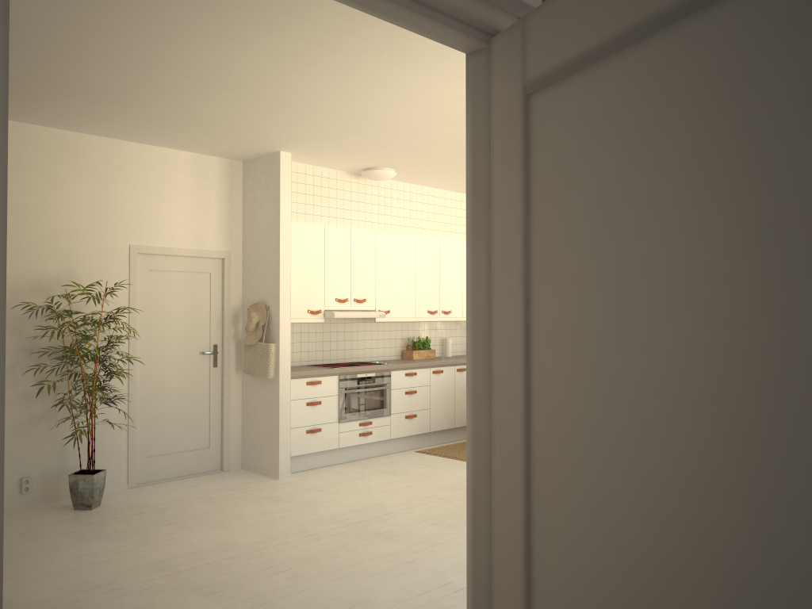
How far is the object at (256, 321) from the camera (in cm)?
637.0
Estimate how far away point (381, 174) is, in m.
7.025
